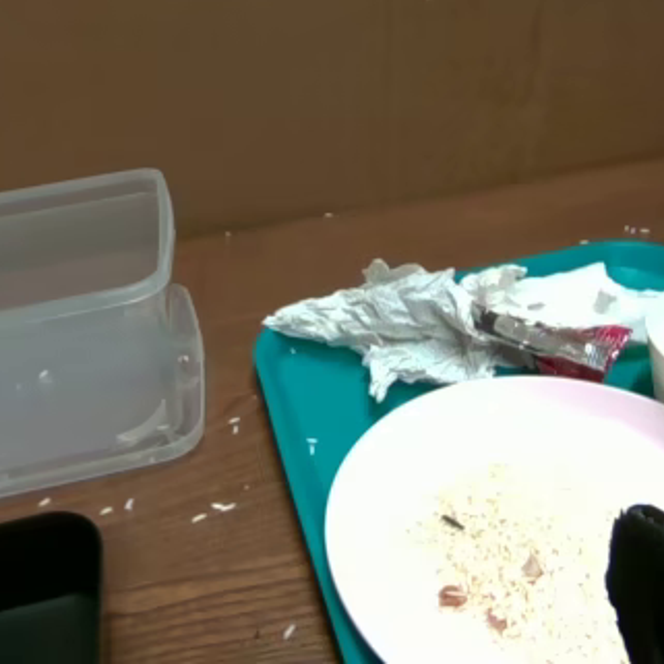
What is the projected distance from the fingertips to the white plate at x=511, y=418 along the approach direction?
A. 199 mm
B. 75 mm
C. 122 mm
A
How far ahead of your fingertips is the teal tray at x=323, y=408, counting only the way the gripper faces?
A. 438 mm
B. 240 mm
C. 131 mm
B
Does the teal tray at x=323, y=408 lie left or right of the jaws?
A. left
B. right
B
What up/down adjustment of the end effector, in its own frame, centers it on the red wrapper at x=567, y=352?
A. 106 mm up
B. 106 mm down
B
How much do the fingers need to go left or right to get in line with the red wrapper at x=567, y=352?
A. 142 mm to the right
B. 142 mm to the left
A
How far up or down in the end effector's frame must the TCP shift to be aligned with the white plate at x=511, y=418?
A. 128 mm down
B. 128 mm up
A
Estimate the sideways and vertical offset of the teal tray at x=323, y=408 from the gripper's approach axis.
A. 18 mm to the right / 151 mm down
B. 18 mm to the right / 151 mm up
A
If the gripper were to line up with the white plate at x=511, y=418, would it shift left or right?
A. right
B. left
A
